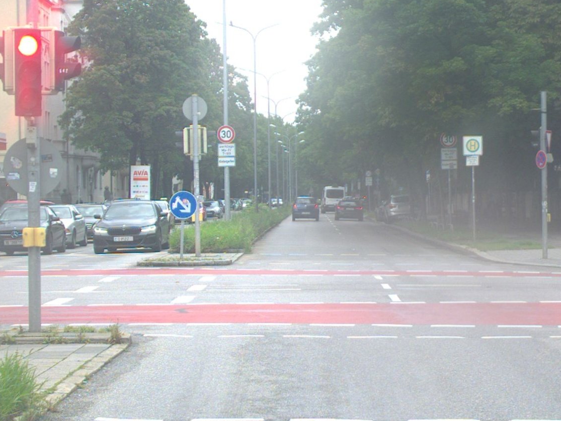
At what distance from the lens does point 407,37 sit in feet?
178

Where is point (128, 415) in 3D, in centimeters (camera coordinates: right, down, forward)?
(-103, 138, 1157)

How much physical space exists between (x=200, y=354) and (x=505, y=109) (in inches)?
1616

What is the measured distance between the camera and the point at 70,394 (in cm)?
1252

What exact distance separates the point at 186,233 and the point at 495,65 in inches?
553

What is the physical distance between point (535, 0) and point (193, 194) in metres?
23.2

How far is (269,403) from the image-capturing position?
12.3 meters

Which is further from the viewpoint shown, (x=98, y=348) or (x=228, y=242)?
(x=228, y=242)

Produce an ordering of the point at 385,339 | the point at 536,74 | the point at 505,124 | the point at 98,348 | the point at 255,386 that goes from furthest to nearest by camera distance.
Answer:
the point at 505,124
the point at 536,74
the point at 385,339
the point at 98,348
the point at 255,386

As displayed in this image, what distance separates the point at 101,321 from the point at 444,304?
518cm

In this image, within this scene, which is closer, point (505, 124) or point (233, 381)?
point (233, 381)

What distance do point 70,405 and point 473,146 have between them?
2001 inches

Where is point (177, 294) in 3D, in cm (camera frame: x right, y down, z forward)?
(-156, 126, 2581)

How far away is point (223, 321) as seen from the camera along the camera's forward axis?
20.1 m

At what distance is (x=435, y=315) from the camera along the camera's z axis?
21.2 metres

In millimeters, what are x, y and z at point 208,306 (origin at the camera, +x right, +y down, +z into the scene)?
(-975, 1293, 23153)

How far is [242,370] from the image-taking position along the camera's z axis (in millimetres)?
14653

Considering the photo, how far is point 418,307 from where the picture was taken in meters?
22.5

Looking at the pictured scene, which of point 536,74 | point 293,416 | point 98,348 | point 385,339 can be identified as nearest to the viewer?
point 293,416

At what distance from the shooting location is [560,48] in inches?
2098

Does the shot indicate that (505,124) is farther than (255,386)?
Yes

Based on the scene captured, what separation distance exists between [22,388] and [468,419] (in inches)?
117

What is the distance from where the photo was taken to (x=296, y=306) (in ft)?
74.8
